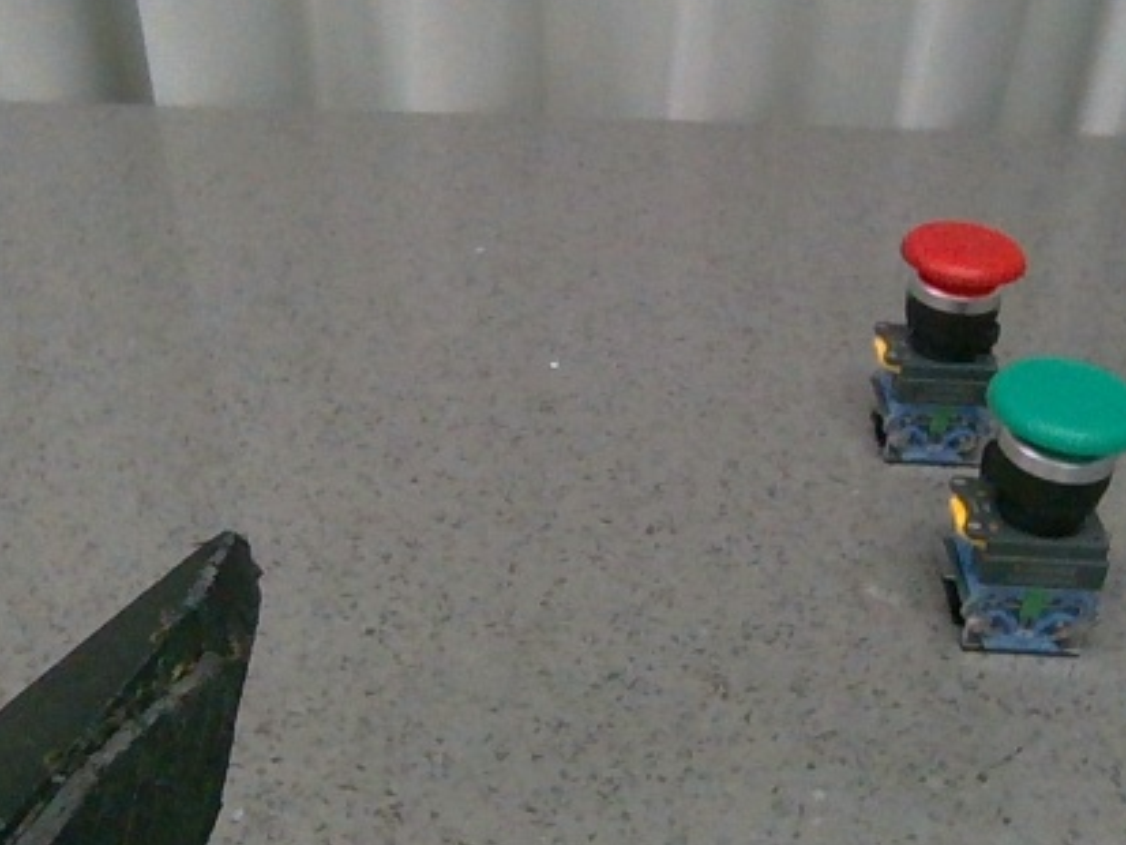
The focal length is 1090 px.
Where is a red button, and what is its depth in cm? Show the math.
Position in the image: (958, 257)
Edges: (903, 258), (1023, 258)
Size in pixels = 1023 - 903 = 120 px
Physical size ~ 3.7 cm
Depth = focal length * physical size / size in pixels = 1090 * 3.7 / 120 = 33.6 cm
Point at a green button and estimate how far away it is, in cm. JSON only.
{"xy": [1067, 407], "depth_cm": 26.3}
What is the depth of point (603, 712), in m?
0.274
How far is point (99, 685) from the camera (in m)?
0.076
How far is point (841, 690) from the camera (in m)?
0.282
